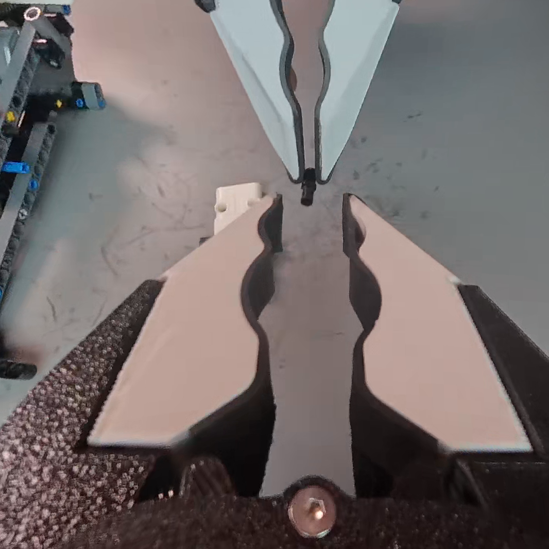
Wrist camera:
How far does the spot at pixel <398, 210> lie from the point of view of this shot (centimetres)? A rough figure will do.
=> Estimated at 20cm.
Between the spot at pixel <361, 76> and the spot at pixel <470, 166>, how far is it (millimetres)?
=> They're about 96mm apart.
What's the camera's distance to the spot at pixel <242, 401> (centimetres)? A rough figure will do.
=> The depth is 7cm.
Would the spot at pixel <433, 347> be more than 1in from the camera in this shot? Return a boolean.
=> True
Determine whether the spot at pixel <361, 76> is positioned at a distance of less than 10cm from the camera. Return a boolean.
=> False
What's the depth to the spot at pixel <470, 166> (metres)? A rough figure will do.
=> Estimated at 0.20m.
